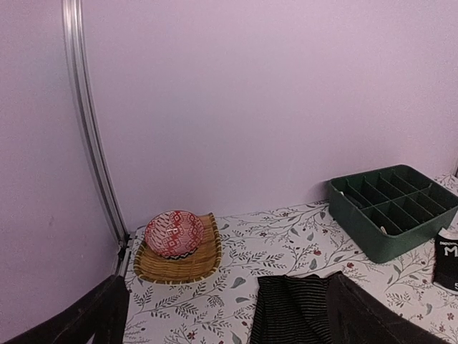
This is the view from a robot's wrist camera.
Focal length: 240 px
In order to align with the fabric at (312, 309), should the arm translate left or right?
right
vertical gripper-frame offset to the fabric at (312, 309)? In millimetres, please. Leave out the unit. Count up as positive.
-245
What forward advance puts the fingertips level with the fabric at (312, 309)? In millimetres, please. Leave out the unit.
131
